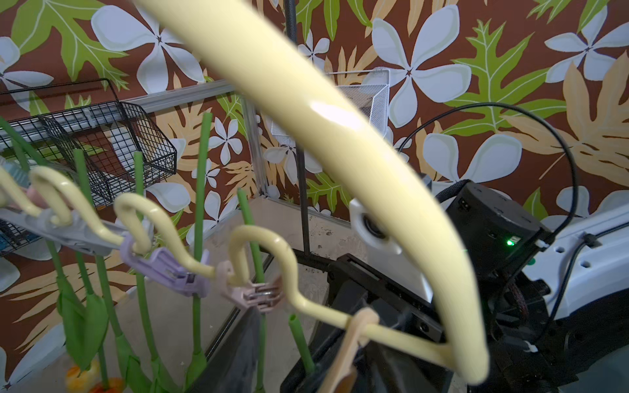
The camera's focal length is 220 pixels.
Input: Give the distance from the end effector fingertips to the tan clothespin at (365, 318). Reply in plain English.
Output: Close to 0.023 m.
